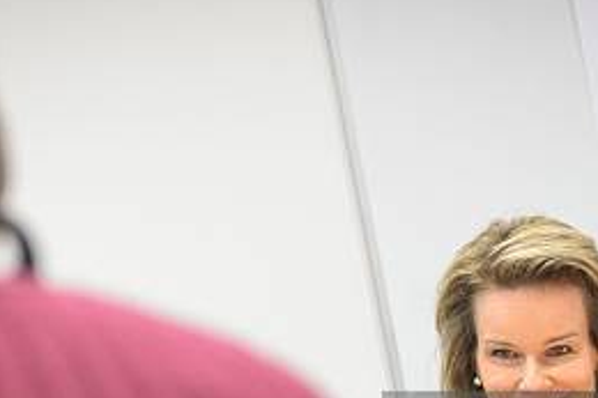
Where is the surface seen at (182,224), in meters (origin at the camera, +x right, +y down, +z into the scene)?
(-0.24, 0.05, 2.92)

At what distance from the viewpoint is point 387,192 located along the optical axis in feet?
9.83

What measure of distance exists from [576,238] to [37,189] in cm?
110

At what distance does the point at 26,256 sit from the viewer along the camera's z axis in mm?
671

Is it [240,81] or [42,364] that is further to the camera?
[240,81]

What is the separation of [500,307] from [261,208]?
0.73 meters

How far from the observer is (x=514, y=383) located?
2349 mm

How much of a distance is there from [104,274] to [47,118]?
13.4 inches

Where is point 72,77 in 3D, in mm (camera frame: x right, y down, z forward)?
(-466, -250, 2922)

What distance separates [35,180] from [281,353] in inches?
24.2

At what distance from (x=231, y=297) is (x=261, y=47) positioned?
537 millimetres

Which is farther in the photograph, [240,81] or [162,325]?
[240,81]

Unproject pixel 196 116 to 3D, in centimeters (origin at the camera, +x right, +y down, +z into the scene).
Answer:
(-21, -17, 297)

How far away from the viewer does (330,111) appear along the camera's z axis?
303 centimetres

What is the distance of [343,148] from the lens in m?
3.02

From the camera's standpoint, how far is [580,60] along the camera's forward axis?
10.3ft

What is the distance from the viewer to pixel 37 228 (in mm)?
2850

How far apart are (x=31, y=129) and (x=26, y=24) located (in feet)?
0.72

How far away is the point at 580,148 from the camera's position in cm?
311

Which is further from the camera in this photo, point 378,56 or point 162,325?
point 378,56

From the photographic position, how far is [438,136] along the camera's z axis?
3027 millimetres
